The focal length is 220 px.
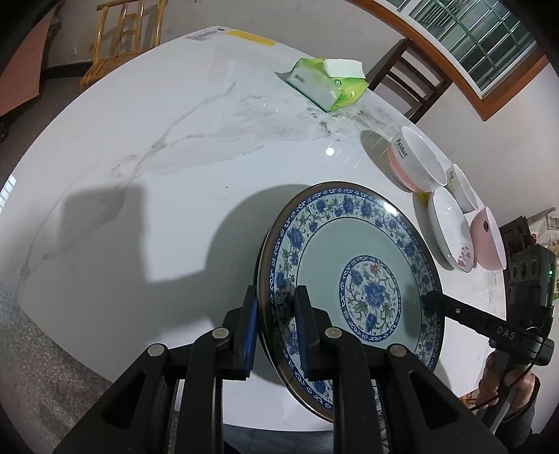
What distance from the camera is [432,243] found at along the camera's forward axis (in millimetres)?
284

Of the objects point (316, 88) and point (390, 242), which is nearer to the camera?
point (390, 242)

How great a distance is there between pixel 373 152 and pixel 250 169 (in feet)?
0.722

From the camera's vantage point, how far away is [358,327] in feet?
0.486

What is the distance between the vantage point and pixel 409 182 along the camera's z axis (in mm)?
270

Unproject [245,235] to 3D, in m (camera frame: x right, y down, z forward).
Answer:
(-0.028, -0.002, 0.177)

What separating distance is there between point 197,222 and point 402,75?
1.208 m

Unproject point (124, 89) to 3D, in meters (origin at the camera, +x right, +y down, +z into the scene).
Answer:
(-0.215, -0.207, 0.186)

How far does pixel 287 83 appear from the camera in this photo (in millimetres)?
302

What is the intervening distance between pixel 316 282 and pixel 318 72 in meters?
0.308

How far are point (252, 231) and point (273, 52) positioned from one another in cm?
45.1

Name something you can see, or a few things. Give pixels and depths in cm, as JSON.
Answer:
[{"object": "worktop", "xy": [175, 147], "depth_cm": 18.3}]

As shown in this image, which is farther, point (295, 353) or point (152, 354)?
point (295, 353)

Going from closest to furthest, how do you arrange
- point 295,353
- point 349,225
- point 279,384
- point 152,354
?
point 152,354
point 295,353
point 279,384
point 349,225

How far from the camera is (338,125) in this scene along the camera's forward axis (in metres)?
0.298

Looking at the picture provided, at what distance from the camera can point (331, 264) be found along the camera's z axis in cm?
15.6

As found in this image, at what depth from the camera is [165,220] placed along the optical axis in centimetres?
15.6

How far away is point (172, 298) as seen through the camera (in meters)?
0.138
